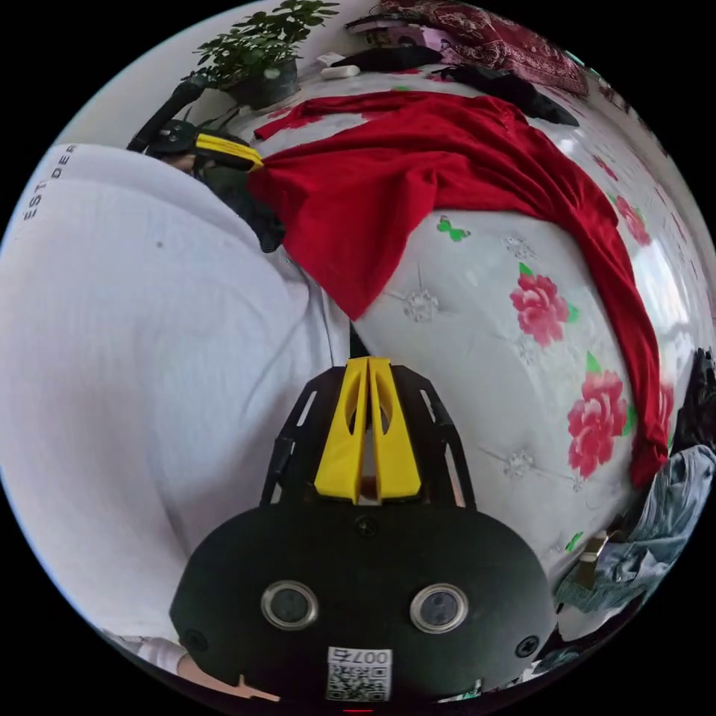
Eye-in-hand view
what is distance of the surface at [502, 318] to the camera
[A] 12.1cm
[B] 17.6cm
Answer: B
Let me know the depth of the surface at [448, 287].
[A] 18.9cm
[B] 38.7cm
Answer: A
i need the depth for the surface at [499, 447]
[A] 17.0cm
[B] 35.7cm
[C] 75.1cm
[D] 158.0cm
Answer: A
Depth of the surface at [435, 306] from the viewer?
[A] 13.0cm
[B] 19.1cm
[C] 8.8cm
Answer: B
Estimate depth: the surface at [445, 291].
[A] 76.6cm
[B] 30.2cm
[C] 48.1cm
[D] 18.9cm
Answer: D
